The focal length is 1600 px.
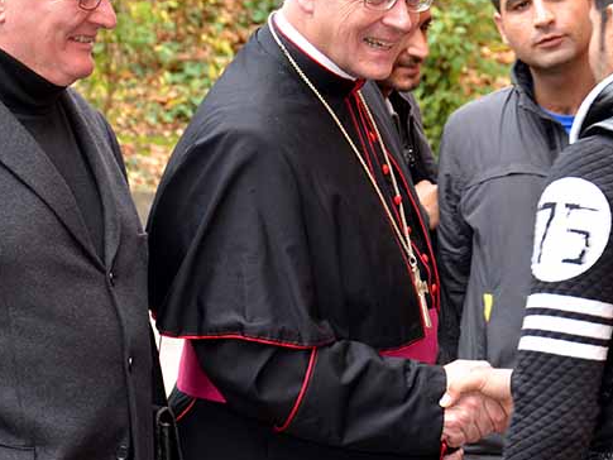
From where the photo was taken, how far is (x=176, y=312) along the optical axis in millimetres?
3412

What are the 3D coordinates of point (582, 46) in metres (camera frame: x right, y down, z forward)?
(0.72, -0.48, 4.18)

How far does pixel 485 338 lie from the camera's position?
3.95 metres

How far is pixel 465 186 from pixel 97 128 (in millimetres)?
990

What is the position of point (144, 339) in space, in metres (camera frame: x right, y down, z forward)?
(-0.34, 0.23, 3.44)

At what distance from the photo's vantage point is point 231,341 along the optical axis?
10.9 ft

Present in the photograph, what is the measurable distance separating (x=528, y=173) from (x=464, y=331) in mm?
433

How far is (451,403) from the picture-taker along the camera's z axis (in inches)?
133

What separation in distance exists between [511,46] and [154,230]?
1311 millimetres

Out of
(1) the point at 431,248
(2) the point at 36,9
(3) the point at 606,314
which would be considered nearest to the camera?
(3) the point at 606,314

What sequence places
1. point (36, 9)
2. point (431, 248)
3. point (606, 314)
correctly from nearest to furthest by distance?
point (606, 314) → point (36, 9) → point (431, 248)

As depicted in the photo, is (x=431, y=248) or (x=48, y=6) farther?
(x=431, y=248)

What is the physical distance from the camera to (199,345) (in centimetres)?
339

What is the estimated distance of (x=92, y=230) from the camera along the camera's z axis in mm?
3421

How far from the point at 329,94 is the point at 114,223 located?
57 cm

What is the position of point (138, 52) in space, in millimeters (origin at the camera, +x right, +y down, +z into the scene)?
(-1861, -1970, 17948)

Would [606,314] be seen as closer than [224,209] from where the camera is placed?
Yes

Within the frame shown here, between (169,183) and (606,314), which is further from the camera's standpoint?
(169,183)

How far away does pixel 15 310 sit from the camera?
10.5ft

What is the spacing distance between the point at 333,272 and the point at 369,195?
25 cm

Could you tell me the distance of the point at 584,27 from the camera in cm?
424

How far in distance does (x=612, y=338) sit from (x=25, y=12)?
4.63 ft

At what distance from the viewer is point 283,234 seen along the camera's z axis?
10.9 feet
